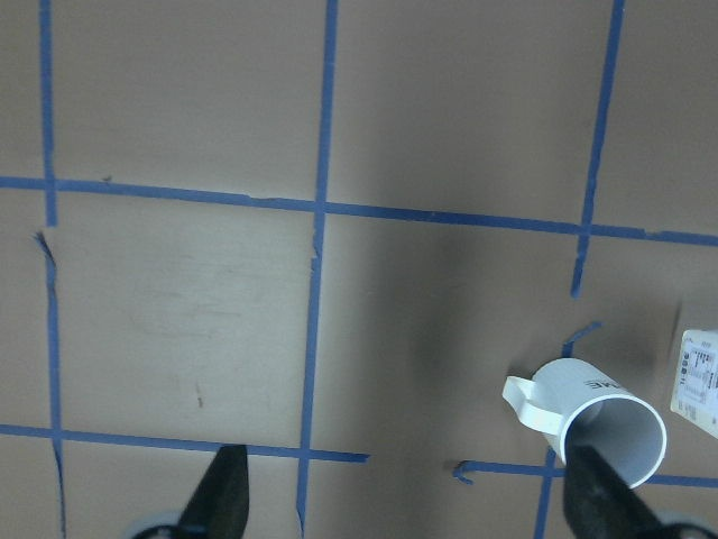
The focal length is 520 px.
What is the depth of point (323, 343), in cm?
50.6
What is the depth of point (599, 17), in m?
0.464
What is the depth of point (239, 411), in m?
0.515
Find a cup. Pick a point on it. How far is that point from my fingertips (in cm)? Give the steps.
Where the fingertips would meet: at (402, 458), depth ≈ 16.0 cm
Cup: at (572, 403), depth ≈ 44.2 cm
Ahead = object depth - fingertip depth = 44.2 - 16.0 = 28.2 cm
Right of the fingertips ≈ 16.6 cm
Down from the fingertips ≈ 5.5 cm
Distance = √(ahead² + right² + down²) = √(28.2² + 16.6² + 5.5²) = 33.2 cm
